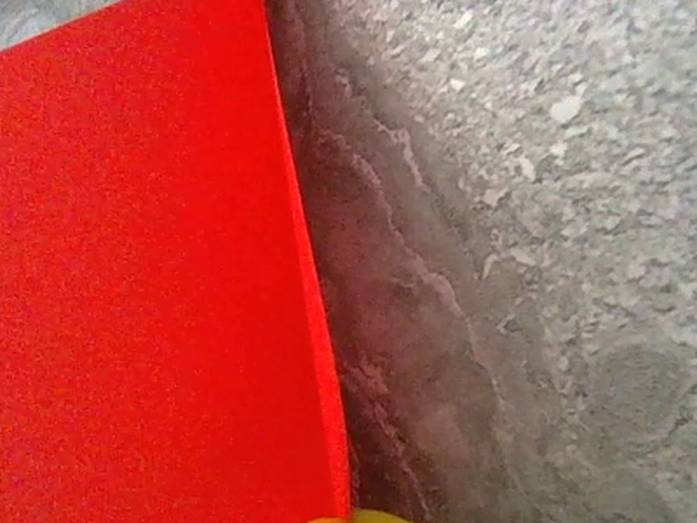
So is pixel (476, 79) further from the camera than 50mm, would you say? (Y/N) Y
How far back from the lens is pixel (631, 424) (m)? 0.075
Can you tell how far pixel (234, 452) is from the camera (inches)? 4.1
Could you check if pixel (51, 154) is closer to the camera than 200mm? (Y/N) Y
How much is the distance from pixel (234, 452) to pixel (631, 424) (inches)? 2.3
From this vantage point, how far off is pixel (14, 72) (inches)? 3.9
